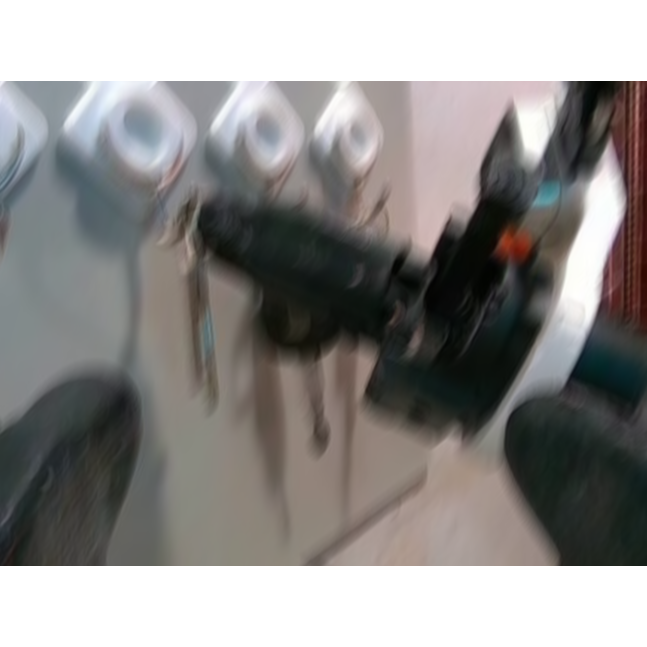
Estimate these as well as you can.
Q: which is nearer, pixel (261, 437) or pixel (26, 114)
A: Pixel (26, 114).
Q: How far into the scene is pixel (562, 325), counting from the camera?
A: 15.6 centimeters.
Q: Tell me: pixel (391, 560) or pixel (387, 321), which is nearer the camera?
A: Pixel (387, 321).
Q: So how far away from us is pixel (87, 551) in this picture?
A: 7.5 centimeters.
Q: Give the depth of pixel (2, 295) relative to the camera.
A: 17.6 centimeters.
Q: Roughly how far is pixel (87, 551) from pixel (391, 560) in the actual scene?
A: 32.8 centimeters.
